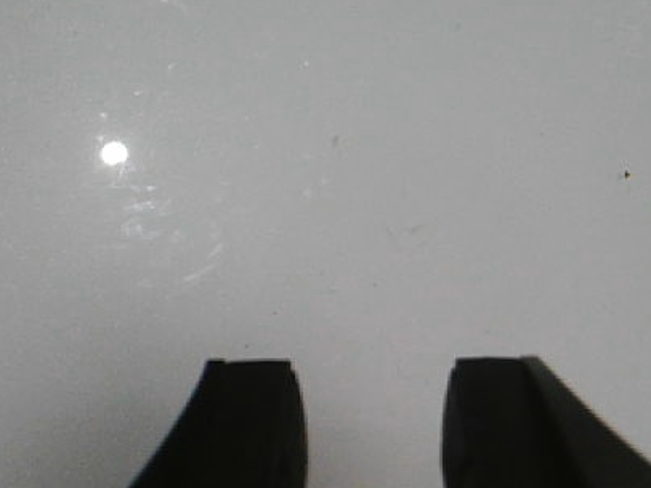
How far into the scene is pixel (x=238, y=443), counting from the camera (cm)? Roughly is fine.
Roughly 9 centimetres.

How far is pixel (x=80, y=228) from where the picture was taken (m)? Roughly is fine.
Roughly 0.38 metres.

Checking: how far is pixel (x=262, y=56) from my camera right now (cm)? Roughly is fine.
Roughly 43 centimetres.

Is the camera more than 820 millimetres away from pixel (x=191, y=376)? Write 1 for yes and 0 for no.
0

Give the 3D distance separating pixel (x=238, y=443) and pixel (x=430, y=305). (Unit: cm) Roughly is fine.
Roughly 29 centimetres.

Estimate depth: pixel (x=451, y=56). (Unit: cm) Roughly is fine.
Roughly 43 centimetres.

